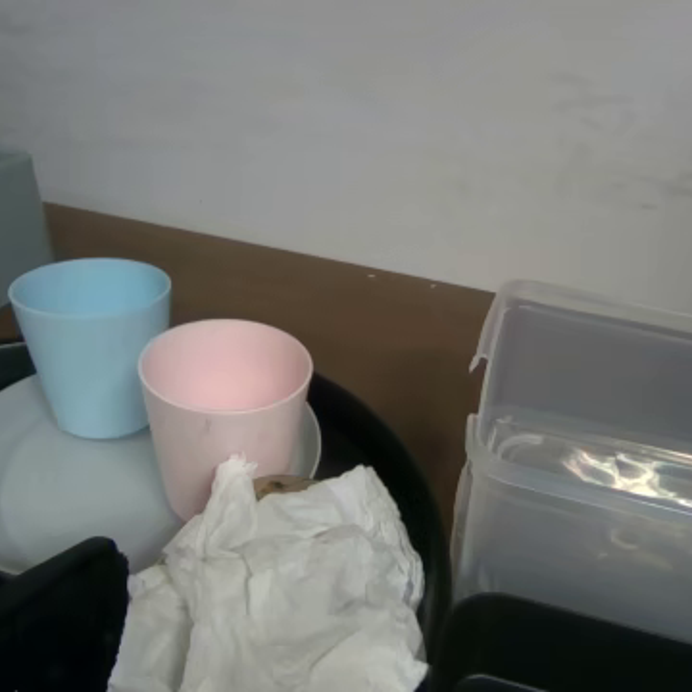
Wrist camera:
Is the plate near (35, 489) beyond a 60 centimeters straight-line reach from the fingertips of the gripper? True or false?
False
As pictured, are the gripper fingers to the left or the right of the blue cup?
Right
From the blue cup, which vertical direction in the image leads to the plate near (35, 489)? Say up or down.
Down
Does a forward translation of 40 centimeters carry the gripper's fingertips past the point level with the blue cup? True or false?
True
